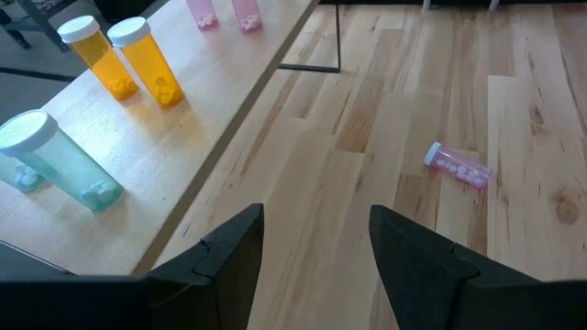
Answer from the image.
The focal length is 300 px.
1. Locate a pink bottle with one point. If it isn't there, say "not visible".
(458, 165)
